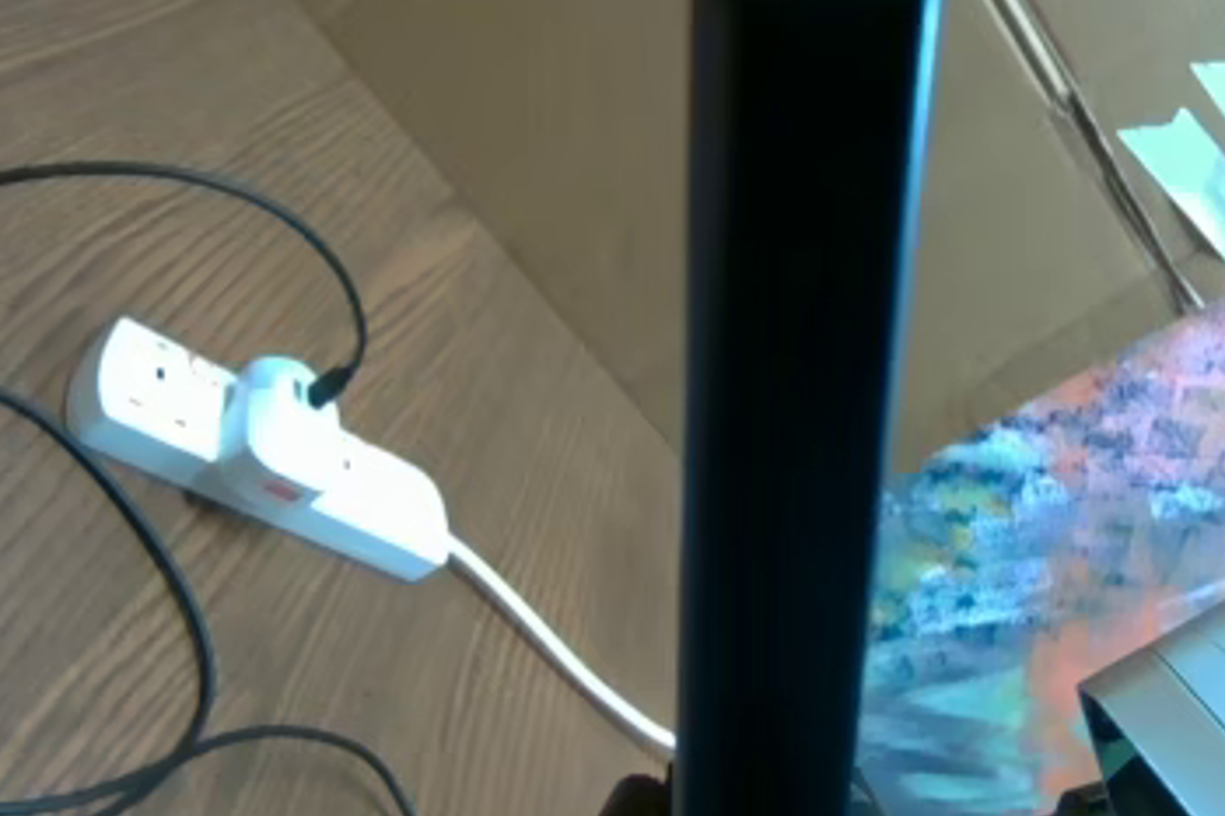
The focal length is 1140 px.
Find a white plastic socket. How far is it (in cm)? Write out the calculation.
Position in the image: (211, 429)
Edges: (243, 509), (302, 367)
Apparent span = sqrt((302 - 243)**2 + (509 - 367)**2) = 154 px
Actual span ~ 7.0 cm
Distance from the camera = focal length * actual span / apparent span = 1140 * 7.0 / 154 = 51.8 cm
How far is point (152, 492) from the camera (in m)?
0.50
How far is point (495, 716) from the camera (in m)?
0.62
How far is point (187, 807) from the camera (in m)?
0.43
